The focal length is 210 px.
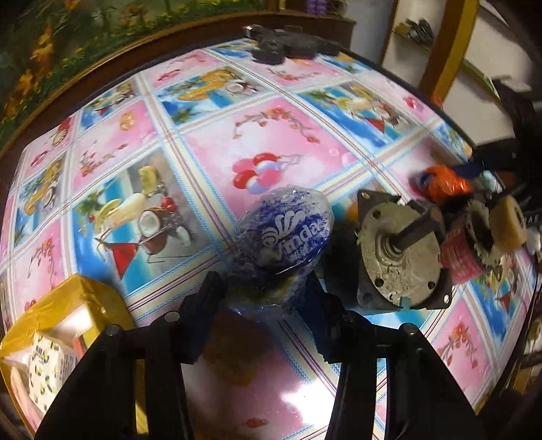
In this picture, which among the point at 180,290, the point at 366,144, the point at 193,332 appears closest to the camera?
the point at 193,332

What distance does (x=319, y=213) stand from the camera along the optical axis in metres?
0.114

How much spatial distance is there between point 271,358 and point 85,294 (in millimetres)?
120

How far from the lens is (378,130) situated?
8.30 inches

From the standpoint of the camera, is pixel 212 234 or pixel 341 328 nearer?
pixel 341 328

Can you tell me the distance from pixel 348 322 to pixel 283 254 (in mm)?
47

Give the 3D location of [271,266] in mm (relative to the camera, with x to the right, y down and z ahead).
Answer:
(0, 23, 106)

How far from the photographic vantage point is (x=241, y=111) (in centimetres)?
21.3

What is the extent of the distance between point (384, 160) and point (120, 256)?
0.256m

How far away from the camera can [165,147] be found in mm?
187

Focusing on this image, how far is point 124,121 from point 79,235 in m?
0.169

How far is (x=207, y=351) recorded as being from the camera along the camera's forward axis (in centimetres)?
11.0

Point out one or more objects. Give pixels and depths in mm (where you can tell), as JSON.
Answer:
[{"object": "yellow box", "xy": [65, 326]}, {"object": "blue-and-white tissue pack", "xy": [288, 233], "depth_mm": 108}, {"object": "patterned tablecloth", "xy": [271, 134], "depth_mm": 195}]

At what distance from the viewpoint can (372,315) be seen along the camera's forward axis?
0.401ft

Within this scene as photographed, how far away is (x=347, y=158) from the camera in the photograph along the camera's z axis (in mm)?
184

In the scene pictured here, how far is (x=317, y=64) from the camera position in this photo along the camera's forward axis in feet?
0.959

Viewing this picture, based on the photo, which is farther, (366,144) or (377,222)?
(366,144)

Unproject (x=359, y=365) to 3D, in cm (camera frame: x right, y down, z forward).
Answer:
(2.9, 4.7, 5.2)
